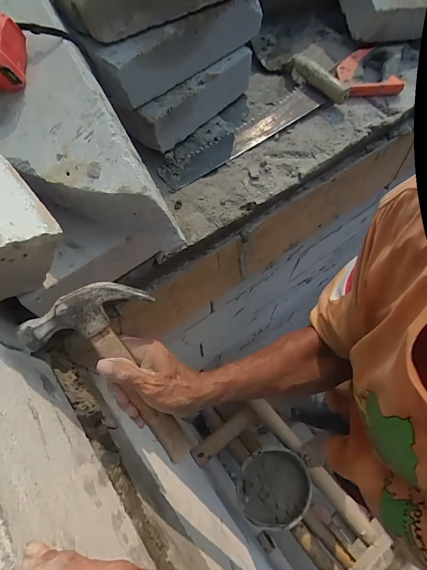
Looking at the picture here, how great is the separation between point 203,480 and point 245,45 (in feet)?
4.403

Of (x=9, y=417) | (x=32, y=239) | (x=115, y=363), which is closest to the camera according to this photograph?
(x=9, y=417)

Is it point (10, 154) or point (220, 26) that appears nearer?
point (10, 154)

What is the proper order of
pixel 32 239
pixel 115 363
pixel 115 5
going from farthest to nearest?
pixel 115 5
pixel 115 363
pixel 32 239

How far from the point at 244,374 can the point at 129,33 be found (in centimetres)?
51.9

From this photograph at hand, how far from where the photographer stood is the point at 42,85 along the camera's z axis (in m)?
0.376

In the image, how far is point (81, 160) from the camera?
0.344 m

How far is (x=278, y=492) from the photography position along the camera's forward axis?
3.946ft

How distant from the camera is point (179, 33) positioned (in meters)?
0.501

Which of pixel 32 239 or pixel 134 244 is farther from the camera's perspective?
pixel 134 244

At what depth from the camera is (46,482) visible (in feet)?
0.833

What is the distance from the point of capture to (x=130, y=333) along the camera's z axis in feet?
2.037

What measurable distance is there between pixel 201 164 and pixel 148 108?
0.125 metres

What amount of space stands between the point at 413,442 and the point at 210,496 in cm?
114.4

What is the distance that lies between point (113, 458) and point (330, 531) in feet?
4.357

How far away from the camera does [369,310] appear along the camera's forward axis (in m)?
0.324

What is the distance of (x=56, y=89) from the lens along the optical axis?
376 mm

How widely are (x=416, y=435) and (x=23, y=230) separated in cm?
38.5

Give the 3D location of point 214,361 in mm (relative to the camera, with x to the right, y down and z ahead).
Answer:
(5, 331, 1395)

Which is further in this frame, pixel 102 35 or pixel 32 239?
pixel 102 35

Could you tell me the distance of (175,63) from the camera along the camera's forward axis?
1.702 ft

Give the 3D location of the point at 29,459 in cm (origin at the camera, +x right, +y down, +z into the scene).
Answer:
(-14.6, 13.8, 25.6)

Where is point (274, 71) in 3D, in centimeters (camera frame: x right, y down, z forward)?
(13.7, -47.6, 72.1)
